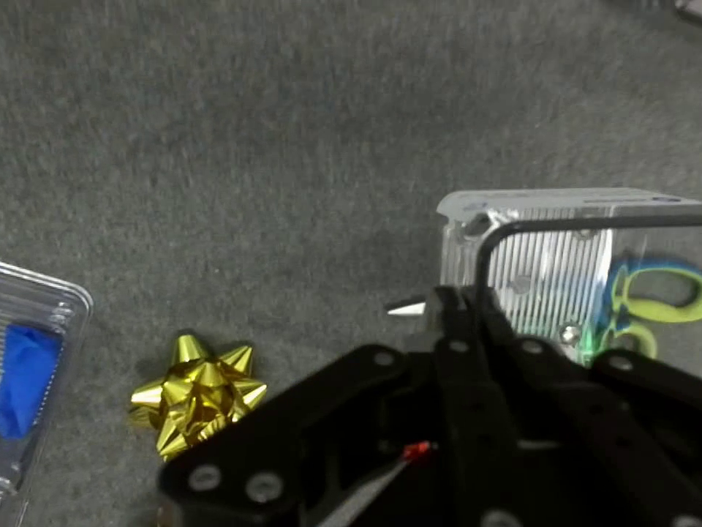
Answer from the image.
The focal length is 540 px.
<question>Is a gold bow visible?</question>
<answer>yes</answer>
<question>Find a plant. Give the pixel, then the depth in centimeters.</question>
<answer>not in the image</answer>
